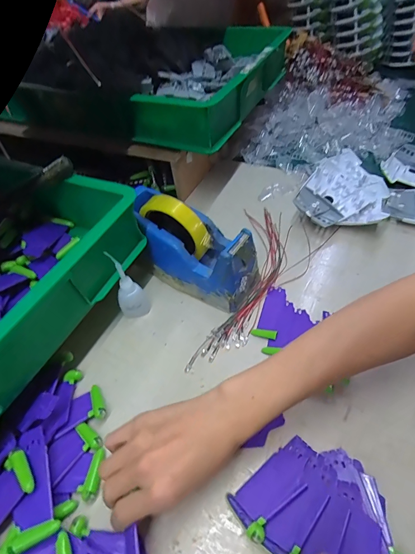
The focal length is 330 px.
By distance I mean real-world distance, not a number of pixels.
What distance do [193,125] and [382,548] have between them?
1.665 feet

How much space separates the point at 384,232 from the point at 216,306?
273 millimetres

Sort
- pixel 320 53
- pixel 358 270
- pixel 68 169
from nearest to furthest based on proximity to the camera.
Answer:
pixel 68 169 < pixel 358 270 < pixel 320 53

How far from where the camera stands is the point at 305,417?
1.109 feet

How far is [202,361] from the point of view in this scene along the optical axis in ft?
1.274

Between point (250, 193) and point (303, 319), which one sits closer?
point (303, 319)

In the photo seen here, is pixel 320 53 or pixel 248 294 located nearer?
pixel 248 294

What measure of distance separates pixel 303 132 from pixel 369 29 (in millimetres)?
329

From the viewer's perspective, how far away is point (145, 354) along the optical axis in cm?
40.6

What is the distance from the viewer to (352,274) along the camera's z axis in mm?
448

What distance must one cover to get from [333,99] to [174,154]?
1.186ft

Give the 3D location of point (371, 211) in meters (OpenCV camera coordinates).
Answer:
(0.244, -0.097, 0.493)

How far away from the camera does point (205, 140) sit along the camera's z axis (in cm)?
48.9

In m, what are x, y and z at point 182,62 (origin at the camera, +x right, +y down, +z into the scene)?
(-0.046, -0.383, 0.593)

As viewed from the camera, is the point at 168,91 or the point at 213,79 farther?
the point at 213,79

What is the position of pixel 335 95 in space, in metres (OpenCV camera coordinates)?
(0.253, -0.356, 0.651)

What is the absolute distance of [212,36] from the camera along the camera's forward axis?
68.2cm

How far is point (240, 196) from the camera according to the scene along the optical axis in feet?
1.884

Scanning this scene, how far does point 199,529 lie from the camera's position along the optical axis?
0.942ft

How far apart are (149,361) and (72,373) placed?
0.087 meters

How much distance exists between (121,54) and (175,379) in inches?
20.45

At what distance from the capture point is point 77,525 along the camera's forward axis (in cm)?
28.8

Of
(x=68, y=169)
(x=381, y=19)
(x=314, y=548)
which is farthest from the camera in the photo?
(x=381, y=19)
